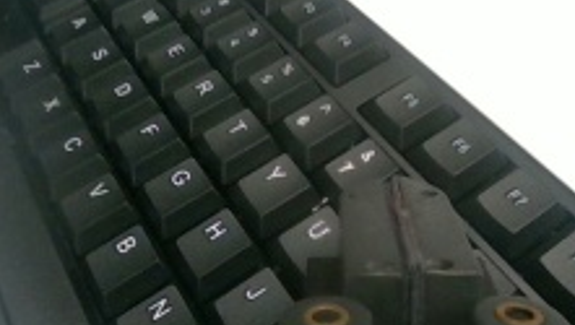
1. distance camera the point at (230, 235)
12.9 cm
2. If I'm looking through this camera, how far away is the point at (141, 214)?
14.3 cm
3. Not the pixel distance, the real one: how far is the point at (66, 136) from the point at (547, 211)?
12.3 cm
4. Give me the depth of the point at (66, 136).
15.7 cm
